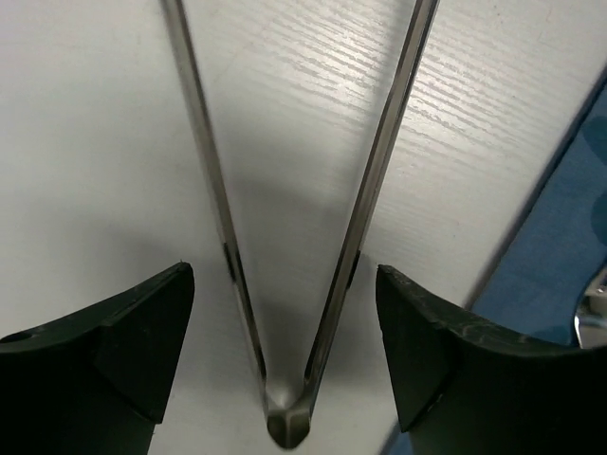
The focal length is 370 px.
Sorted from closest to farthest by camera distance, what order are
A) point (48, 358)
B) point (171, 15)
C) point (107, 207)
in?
point (48, 358), point (171, 15), point (107, 207)

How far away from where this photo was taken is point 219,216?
0.156 metres

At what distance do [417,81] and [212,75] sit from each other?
7.7 centimetres

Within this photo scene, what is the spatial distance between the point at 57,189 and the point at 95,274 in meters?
0.040

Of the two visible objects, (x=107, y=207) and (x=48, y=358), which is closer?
(x=48, y=358)

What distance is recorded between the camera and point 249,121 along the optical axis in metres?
0.145

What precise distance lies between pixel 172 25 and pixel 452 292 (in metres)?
0.156

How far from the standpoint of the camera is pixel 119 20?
0.446 ft

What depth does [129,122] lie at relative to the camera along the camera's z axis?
14.6 cm

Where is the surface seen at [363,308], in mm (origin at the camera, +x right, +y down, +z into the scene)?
(30, 35, 166)

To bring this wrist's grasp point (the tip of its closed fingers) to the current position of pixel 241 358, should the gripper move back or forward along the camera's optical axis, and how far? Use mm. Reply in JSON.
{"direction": "forward", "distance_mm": 26}

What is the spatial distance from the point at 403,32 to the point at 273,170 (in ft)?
0.228

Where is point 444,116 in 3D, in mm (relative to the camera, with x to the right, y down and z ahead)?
(57, -44, 142)

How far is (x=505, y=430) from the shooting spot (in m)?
0.062

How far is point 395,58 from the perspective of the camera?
137 millimetres

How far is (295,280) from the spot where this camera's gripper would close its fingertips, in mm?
15

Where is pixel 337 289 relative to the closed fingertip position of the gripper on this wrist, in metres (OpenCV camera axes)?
(0.023, 0.009, 0.014)

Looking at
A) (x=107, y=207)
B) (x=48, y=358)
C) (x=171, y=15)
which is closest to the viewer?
(x=48, y=358)

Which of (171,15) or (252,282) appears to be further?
(252,282)

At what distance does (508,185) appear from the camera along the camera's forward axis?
0.149 m

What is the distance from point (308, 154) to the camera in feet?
0.485

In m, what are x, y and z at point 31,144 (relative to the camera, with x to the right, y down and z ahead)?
(-0.108, -0.035, 0.150)

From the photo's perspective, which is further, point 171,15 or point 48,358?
point 171,15

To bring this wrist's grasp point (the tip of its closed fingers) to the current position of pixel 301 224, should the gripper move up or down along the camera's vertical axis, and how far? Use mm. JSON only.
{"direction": "up", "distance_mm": 20}

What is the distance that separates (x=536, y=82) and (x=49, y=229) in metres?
0.206

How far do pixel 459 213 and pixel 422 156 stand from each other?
2.9 centimetres

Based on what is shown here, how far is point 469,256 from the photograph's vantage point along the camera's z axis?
15.8 centimetres
